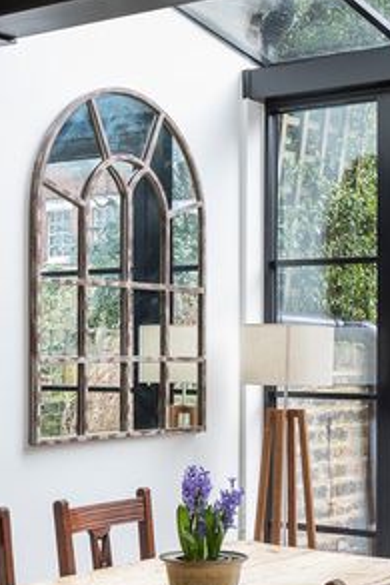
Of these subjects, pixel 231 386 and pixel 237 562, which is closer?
pixel 237 562

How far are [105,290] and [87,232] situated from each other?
22 centimetres

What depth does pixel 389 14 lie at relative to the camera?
4.64 metres

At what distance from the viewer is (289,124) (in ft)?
17.2

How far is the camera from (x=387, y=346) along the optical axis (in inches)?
190

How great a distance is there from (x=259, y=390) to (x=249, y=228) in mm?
670

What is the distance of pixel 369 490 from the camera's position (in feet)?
15.9

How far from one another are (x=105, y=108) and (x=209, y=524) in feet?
6.55

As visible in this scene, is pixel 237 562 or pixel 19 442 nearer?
pixel 237 562

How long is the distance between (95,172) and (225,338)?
966 mm

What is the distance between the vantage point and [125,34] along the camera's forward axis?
15.0ft

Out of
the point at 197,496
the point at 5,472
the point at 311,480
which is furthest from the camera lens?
the point at 311,480

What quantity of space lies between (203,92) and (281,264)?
78cm

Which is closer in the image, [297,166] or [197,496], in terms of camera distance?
[197,496]

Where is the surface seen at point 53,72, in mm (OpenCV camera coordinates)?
(-478, -735, 4281)

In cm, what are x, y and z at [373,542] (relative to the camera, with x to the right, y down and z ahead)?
(71, 99, 484)

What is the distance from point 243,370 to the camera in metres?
4.78

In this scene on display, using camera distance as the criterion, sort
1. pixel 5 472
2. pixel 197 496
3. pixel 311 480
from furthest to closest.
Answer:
1. pixel 311 480
2. pixel 5 472
3. pixel 197 496

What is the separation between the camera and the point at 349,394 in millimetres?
4921

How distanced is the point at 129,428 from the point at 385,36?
1767mm

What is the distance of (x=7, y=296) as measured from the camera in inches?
159

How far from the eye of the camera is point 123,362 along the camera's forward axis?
4.45 meters

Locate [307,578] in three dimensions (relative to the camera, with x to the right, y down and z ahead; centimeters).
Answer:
(30, 77, 326)
